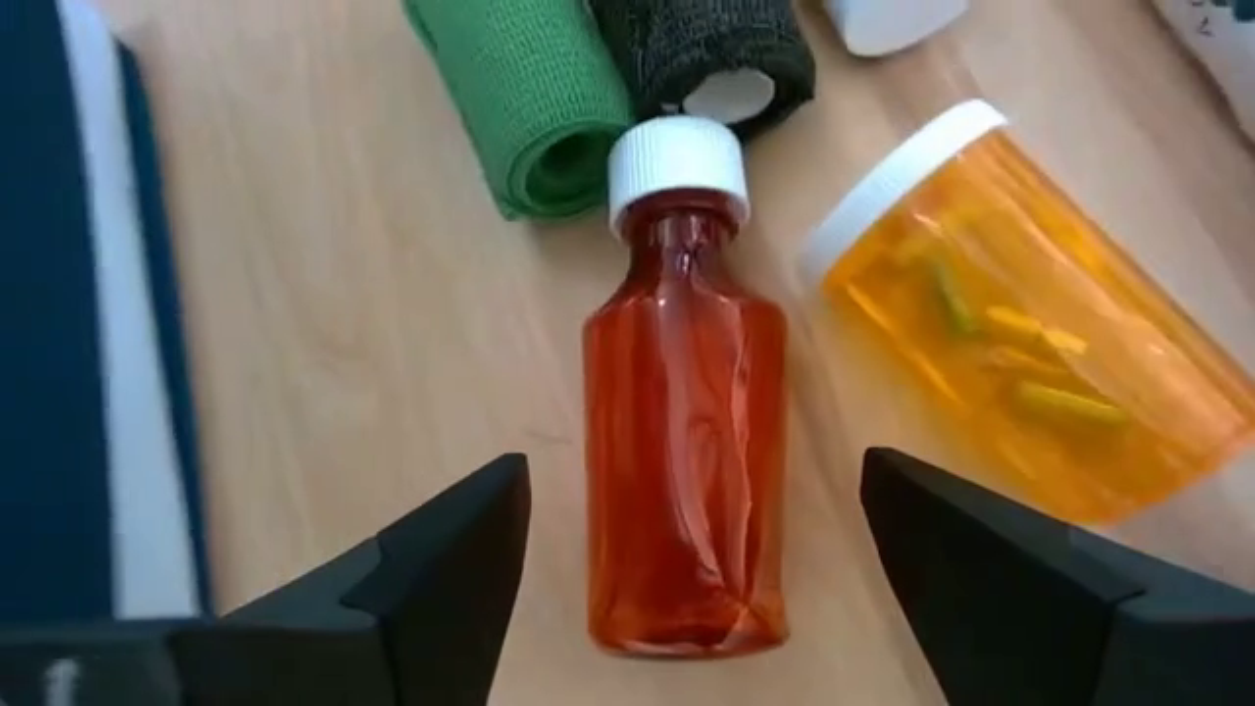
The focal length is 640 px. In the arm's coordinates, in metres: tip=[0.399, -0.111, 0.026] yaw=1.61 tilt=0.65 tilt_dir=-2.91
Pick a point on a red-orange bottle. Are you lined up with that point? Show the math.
Red-orange bottle: at (685, 471)
Going straight down, the gripper lands at: (691, 470)
Error right in the image ≈ -0.001 m
Error up in the image ≈ -0.001 m
Image right, in the arm's axes = (cos(yaw), sin(yaw)) = (cos(1.61), sin(1.61)) = (-0.039, 0.999)
Image up, in the arm's axes = (-sin(yaw), cos(yaw)) = (-0.999, -0.039)
Move = error right × image right + error up × image up = -0.001 × (-0.039, 0.999) + (-0.001) × (-0.999, -0.039) = (0.001, -0.001) m
Target = tip + move = (0.399, -0.111) + (0.001, -0.001) = (0.400, -0.112) m
Length of the move = √(0.001² + (-0.001)²) = 0.001 m
Lined up (within 0.02 m)? 0.001 < 0.02, so yes
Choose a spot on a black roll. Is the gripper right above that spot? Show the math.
Black roll: at (708, 57)
Going straight down, the gripper lands at: (691, 470)
Error right in the image ≈ 0.007 m
Error up in the image ≈ 0.075 m
Image right, in the arm's axes = (cos(yaw), sin(yaw)) = (cos(1.61), sin(1.61)) = (-0.039, 0.999)
Image up, in the arm's axes = (-sin(yaw), cos(yaw)) = (-0.999, -0.039)
Move = error right × image right + error up × image up = 0.007 × (-0.039, 0.999) + 0.075 × (-0.999, -0.039) = (-0.075, 0.004) m
Target = tip + move = (0.399, -0.111) + (-0.075, 0.004) = (0.324, -0.107) m
Length of the move = √((-0.075)² + 0.004²) = 0.075 m
Lined up (within 0.02 m)? 0.075 ≥ 0.02, so no
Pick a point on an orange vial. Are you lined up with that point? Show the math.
Orange vial: at (1020, 312)
Going straight down, the gripper lands at: (691, 470)
Error right in the image ≈ 0.054 m
Error up in the image ≈ 0.023 m
Image right, in the arm's axes = (cos(yaw), sin(yaw)) = (cos(1.61), sin(1.61)) = (-0.039, 0.999)
Image up, in the arm's axes = (-sin(yaw), cos(yaw)) = (-0.999, -0.039)
Move = error right × image right + error up × image up = 0.054 × (-0.039, 0.999) + 0.023 × (-0.999, -0.039) = (-0.025, 0.053) m
Target = tip + move = (0.399, -0.111) + (-0.025, 0.053) = (0.374, -0.058) m
Length of the move = √((-0.025)² + 0.053²) = 0.059 m
Lined up (within 0.02 m)? 0.059 ≥ 0.02, so no
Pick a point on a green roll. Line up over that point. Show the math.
Green roll: at (530, 99)
Going straight down, the gripper lands at: (691, 470)
Error right in the image ≈ -0.028 m
Error up in the image ≈ 0.072 m
Image right, in the arm's axes = (cos(yaw), sin(yaw)) = (cos(1.61), sin(1.61)) = (-0.039, 0.999)
Image up, in the arm's axes = (-sin(yaw), cos(yaw)) = (-0.999, -0.039)
Move = error right × image right + error up × image up = -0.028 × (-0.039, 0.999) + 0.072 × (-0.999, -0.039) = (-0.071, -0.031) m
Target = tip + move = (0.399, -0.111) + (-0.071, -0.031) = (0.328, -0.142) m
Length of the move = √((-0.071)² + (-0.031)²) = 0.077 m
Lined up to begin with (within 0.02 m)? 0.077 ≥ 0.02, so no
